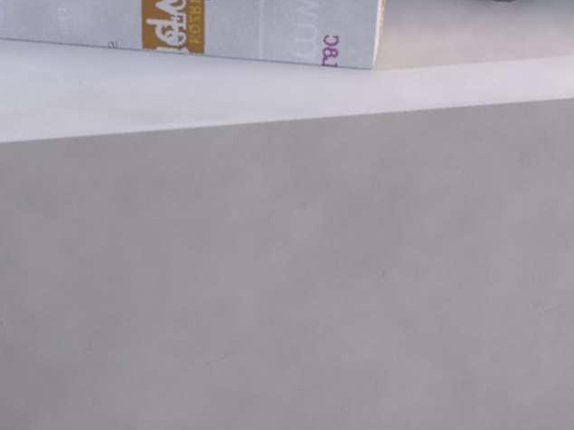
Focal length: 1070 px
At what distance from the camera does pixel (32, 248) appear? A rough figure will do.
Maybe 30 centimeters.

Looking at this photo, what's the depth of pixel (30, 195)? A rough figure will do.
It's about 29 centimeters away.

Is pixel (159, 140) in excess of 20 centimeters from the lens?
yes

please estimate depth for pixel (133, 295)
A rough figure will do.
Close to 31 centimeters.

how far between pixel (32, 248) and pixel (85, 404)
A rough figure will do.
Around 6 centimeters, point to point.

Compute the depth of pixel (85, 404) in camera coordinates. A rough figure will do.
Its depth is about 33 centimeters.

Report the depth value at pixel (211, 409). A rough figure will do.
The camera is 34 centimeters from pixel (211, 409).

